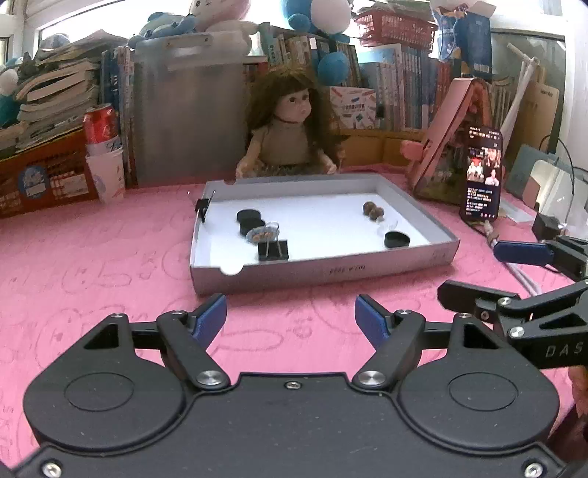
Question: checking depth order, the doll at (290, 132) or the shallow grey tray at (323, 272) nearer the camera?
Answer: shallow grey tray

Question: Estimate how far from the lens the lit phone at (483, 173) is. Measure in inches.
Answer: 15.2

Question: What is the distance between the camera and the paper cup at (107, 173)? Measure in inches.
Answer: 15.8

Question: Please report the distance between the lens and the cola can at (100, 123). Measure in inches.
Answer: 14.0

